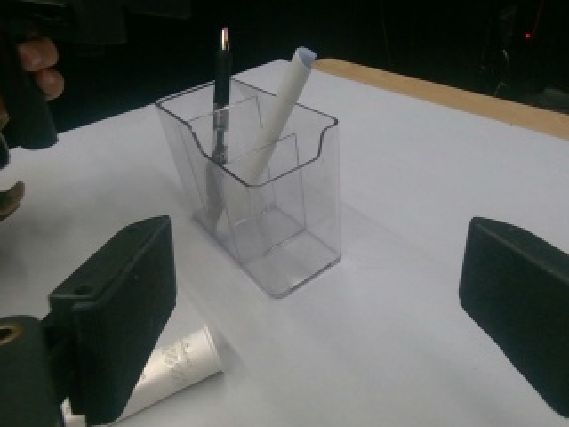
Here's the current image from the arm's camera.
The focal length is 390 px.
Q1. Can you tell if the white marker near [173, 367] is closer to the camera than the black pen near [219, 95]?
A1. yep

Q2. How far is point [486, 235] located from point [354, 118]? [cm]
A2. 38.5 cm

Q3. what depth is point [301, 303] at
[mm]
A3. 242 mm

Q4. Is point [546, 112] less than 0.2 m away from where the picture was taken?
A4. nope

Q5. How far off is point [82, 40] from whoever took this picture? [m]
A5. 0.171 m

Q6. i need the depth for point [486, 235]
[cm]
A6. 8.3 cm

